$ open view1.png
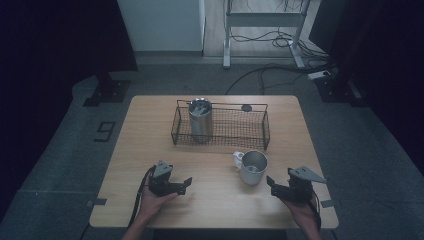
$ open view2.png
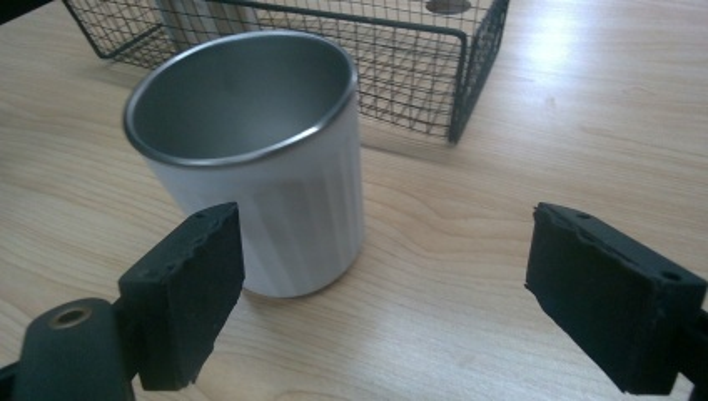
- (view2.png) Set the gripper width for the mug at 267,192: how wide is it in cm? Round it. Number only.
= 7
